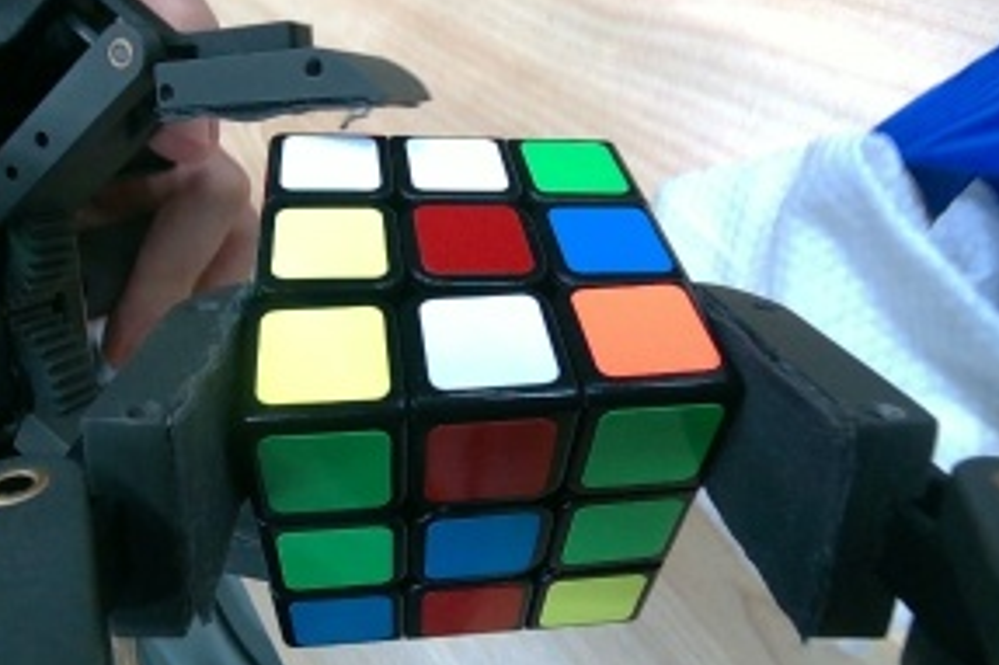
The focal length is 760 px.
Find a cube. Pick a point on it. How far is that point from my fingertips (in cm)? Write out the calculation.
Where the fingertips would meet: pixel (468, 336), depth ≈ 11.2 cm
Cube: pixel (482, 412), depth ≈ 8.0 cm
Forward = object depth − fingertip depth = 8.0 − 11.2 = -3.2 cm
Right of the fingertips ≈ -0.1 cm
Down from the fingertips ≈ 0.6 cm
Distance = √(forward² + right² + down²) = √((-3.2)² + (-0.1)² + 0.6²) = 3.3 cm
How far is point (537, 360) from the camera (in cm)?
8.3
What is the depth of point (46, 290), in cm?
15.3
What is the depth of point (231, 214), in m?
0.193
